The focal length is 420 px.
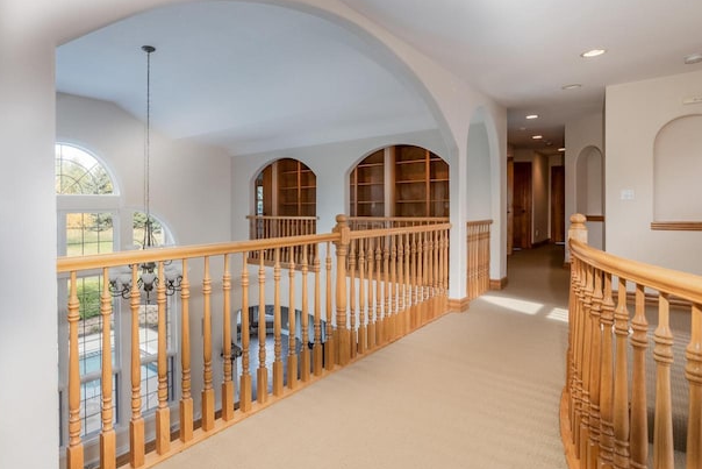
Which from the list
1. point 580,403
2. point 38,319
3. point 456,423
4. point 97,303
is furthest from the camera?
point 97,303

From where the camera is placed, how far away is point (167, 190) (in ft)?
25.2

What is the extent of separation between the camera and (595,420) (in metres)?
1.44

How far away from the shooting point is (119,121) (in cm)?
695

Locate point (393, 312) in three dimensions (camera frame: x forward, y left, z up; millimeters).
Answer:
(3337, -336, -615)

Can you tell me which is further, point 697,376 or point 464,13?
point 464,13

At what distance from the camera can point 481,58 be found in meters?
3.64

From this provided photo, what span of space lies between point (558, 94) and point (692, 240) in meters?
2.06

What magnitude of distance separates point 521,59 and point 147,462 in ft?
12.7

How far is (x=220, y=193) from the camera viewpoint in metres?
8.81

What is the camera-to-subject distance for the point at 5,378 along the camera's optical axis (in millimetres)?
1324

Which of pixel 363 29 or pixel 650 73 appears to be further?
pixel 650 73

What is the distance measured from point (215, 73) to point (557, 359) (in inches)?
181

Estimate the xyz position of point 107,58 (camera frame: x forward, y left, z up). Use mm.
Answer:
(4778, 2706, 1951)

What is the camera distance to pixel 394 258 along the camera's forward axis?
3.49 metres

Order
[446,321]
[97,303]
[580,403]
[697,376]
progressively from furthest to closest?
[97,303] → [446,321] → [580,403] → [697,376]

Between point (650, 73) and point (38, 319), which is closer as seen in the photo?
point (38, 319)

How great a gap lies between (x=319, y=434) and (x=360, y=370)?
30.4 inches

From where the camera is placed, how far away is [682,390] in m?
2.19

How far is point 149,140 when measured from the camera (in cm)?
738

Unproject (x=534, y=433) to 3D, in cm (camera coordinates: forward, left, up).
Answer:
(194, -85, -92)

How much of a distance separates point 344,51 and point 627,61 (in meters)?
2.56

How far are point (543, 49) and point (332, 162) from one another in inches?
177
